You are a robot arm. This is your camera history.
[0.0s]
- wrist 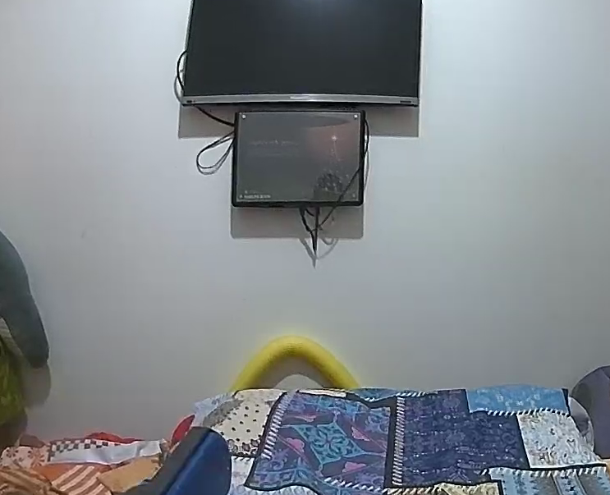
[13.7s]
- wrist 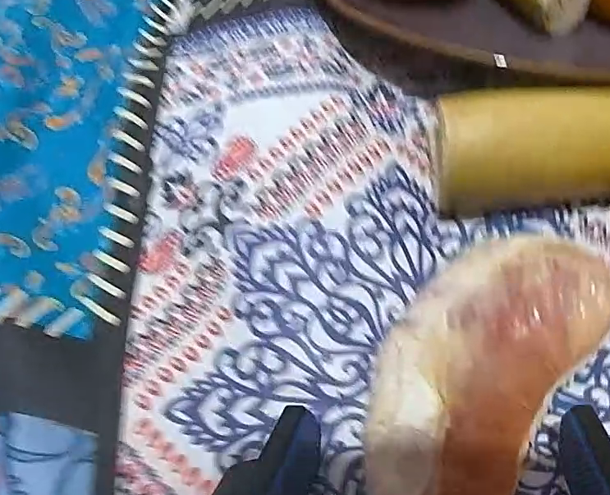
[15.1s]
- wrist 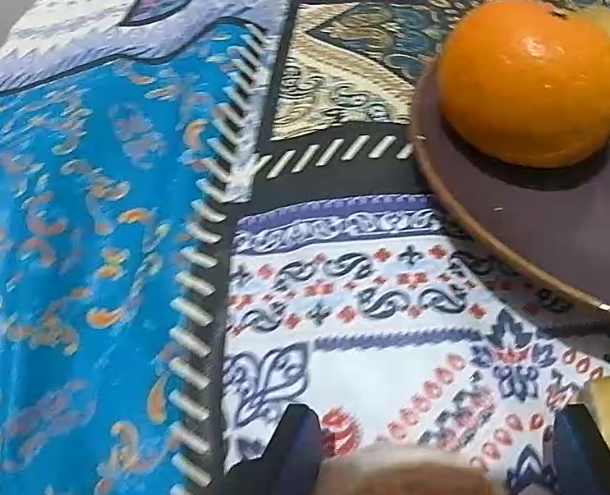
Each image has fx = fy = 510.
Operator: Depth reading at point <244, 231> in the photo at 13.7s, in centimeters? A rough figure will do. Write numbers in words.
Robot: Sixteen centimetres.
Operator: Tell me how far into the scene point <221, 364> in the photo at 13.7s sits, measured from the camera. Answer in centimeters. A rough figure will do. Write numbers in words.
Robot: Fourteen centimetres.
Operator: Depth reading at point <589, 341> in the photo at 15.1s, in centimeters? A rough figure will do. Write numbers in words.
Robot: Thirteen centimetres.
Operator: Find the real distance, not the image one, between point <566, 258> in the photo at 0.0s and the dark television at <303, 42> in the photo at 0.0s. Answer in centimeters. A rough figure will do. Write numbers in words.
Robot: One hundred fifteen centimetres.
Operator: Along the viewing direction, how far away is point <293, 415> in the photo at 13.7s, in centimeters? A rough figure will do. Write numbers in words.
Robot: Eleven centimetres.
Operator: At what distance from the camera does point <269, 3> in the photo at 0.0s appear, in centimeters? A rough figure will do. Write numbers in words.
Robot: One hundred forty-seven centimetres.
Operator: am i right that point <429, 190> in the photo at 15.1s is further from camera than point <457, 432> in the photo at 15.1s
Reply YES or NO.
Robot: YES.
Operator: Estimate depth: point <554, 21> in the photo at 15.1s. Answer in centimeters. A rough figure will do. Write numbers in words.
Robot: Fourteen centimetres.
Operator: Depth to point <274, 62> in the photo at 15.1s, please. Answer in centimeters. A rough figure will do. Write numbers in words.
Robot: Twenty-four centimetres.
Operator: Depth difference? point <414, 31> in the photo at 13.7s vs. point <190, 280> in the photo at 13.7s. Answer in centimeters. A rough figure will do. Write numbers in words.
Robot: Four centimetres.
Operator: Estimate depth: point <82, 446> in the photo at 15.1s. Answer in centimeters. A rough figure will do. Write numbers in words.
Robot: Fifteen centimetres.
